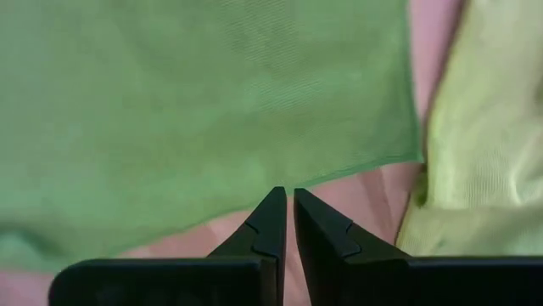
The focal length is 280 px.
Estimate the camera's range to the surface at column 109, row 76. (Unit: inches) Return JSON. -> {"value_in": 5.6}
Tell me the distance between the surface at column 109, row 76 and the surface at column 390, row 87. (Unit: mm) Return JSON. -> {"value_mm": 166}
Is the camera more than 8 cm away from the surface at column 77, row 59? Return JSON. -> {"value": true}
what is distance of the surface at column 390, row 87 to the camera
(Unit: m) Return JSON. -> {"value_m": 0.179}
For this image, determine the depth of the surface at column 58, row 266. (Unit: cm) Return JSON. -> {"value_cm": 18.1}
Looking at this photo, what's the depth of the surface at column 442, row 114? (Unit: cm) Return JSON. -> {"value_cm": 19.0}
